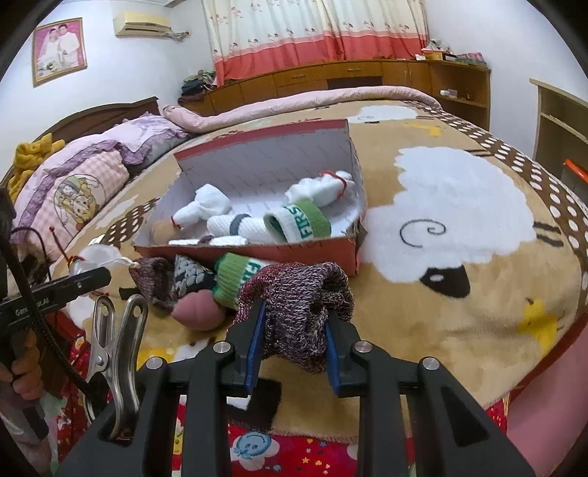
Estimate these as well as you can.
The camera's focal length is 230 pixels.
When pixel (167, 421) and pixel (235, 401) are compared by distance to the camera, the closer is pixel (167, 421).
When pixel (168, 328) and pixel (340, 150) are compared by distance to the camera, the closer is pixel (168, 328).
When pixel (257, 171) and pixel (353, 209) are compared by distance to the camera, the closer is pixel (353, 209).
